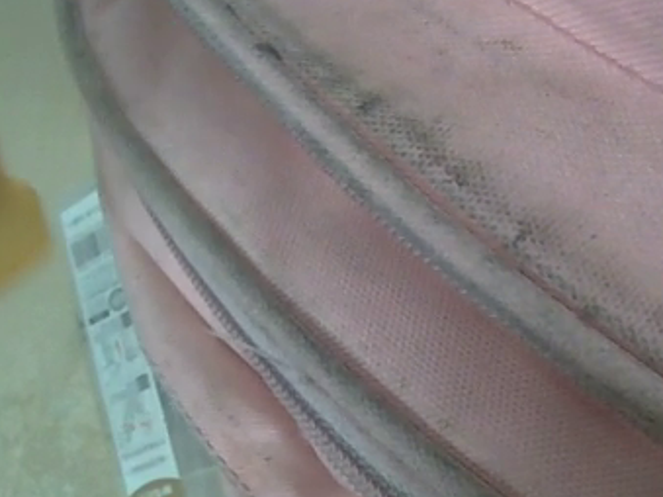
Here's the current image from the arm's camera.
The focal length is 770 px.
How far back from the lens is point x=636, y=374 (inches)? 3.5 in
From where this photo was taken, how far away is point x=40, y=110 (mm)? 331 mm
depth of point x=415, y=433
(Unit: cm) 10.0 cm
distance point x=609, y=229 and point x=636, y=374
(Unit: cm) 1.9 cm
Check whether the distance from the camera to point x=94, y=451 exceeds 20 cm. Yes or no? Yes
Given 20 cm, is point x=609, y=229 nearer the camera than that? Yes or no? Yes
